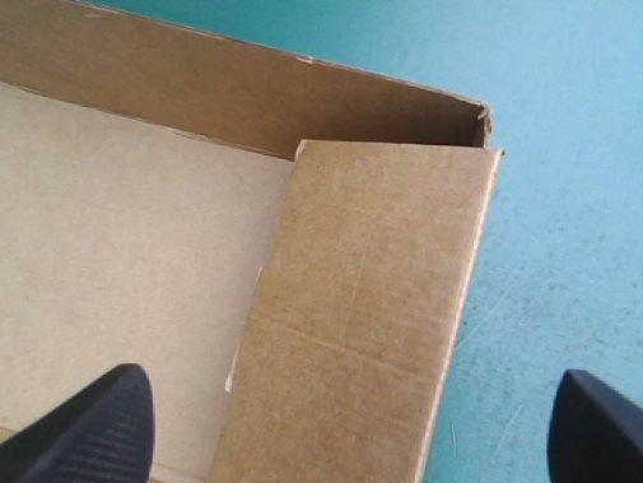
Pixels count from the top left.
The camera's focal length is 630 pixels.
What's the distance from the claw tips to the box near (240, 218) in cm?
=> Estimated at 23 cm.
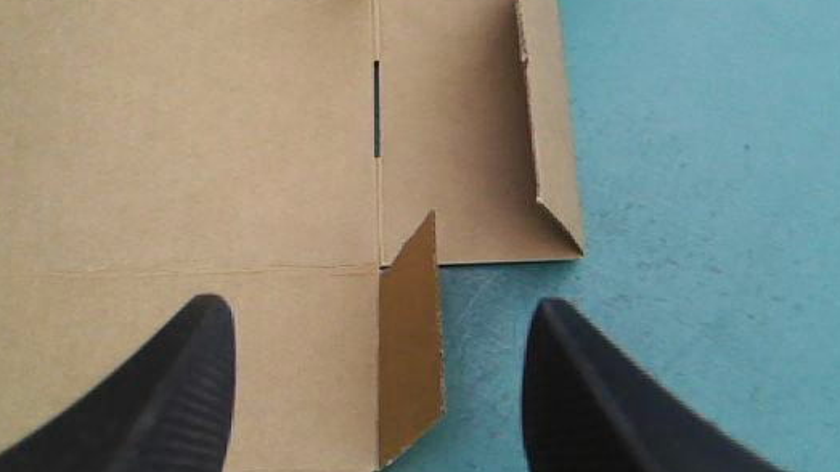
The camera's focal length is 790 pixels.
What's the distance from the claw tips to the box near (158, 85) in cm?
=> Estimated at 38 cm.
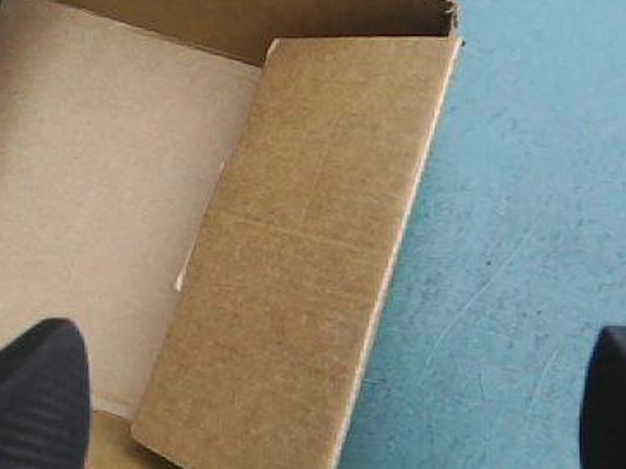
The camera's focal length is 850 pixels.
What's the distance from the claw tips to the box near (130, 119) in cm?
=> Estimated at 32 cm.
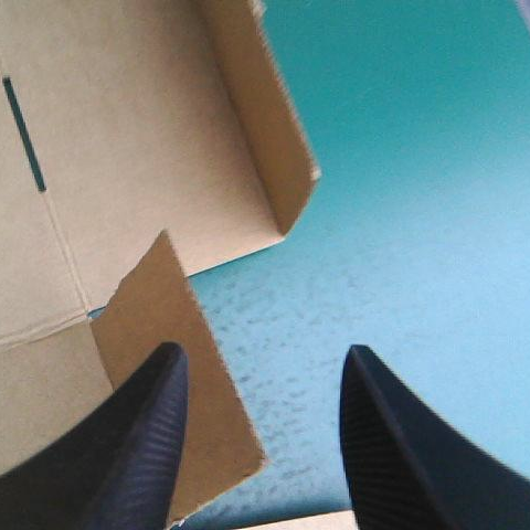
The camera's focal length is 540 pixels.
What's the distance from the claw tips to the box near (145, 110) in cm?
=> Estimated at 20 cm.
